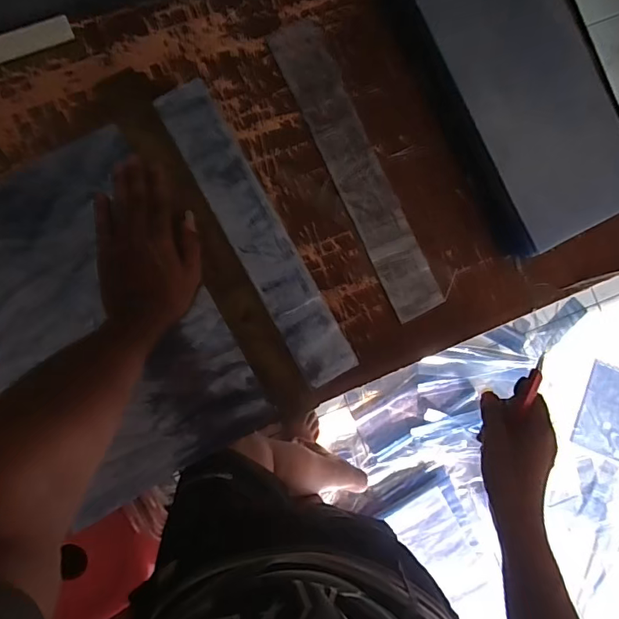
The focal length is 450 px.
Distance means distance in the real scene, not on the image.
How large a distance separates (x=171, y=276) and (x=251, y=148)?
18.4cm

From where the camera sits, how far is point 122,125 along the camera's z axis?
51.9 centimetres

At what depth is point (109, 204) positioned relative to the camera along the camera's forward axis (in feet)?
1.630

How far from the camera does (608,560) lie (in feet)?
4.849

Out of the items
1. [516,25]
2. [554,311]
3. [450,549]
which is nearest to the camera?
[516,25]

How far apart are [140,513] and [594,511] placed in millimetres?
1429

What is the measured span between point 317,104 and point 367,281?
22.2cm

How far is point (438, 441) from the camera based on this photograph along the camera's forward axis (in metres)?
1.438

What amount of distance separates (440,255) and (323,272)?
15.6 centimetres

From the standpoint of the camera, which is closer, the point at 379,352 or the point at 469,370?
the point at 379,352

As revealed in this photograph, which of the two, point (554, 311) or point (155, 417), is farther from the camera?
point (554, 311)

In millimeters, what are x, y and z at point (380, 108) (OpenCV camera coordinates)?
(88, -248, 557)

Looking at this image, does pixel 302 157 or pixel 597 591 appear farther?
pixel 597 591

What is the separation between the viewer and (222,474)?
2.358 feet

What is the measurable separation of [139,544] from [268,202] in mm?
670

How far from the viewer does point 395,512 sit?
140.1 centimetres

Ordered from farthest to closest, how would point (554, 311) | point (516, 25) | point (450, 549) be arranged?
point (554, 311), point (450, 549), point (516, 25)

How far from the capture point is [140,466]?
1.735ft

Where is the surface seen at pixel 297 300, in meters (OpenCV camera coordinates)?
(-0.014, -0.011, 0.534)

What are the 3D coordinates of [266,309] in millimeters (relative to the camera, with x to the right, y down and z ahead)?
(-51, 0, 528)

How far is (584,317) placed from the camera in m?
1.545

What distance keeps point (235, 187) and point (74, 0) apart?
284 mm

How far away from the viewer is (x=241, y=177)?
0.529 meters
